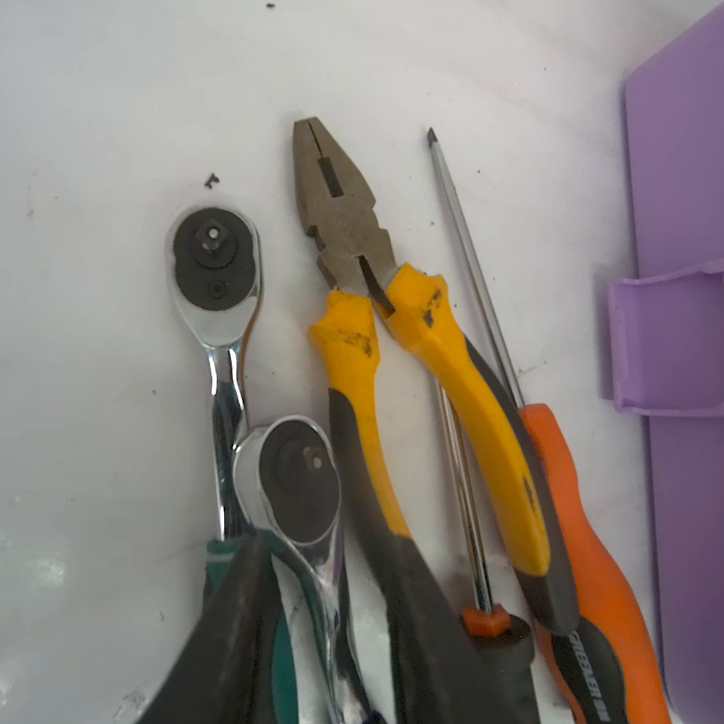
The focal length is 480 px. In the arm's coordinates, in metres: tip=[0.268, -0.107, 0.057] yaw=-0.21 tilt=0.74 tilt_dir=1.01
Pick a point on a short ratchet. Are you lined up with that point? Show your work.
Short ratchet: at (285, 477)
Where the gripper would land if lowered straight down: (292, 538)
Error right in the picture ≈ -0.002 m
Error up in the picture ≈ 0.014 m
Picture right, in the arm's axes = (cos(yaw), sin(yaw)) = (cos(-0.21), sin(-0.21)) = (0.978, -0.208)
Picture up, in the arm's axes = (-sin(yaw), cos(yaw)) = (0.208, 0.978)
Move = error right · picture right + error up · picture up = -0.002 · (0.978, -0.208) + 0.014 · (0.208, 0.978) = (0.001, 0.014) m
New position = tip + move = (0.268, -0.107) + (0.001, 0.014) = (0.269, -0.093) m
Distance to move = √(0.001² + 0.014²) = 0.014 m
Lined up (within 0.02 m)? 0.014 < 0.02, so yes
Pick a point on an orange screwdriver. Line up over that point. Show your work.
Orange screwdriver: at (601, 660)
Where the gripper would land if lowered straight down: (292, 538)
Error right in the picture ≈ 0.089 m
Error up in the picture ≈ -0.036 m
Picture right, in the arm's axes = (cos(yaw), sin(yaw)) = (cos(-0.21), sin(-0.21)) = (0.978, -0.208)
Picture up, in the arm's axes = (-sin(yaw), cos(yaw)) = (0.208, 0.978)
Move = error right · picture right + error up · picture up = 0.089 · (0.978, -0.208) + (-0.036) · (0.208, 0.978) = (0.080, -0.054) m
New position = tip + move = (0.268, -0.107) + (0.080, -0.054) = (0.348, -0.161) m
Distance to move = √(0.080² + (-0.054)²) = 0.097 m
Already lined up (within 0.02 m)? 0.097 ≥ 0.02, so no
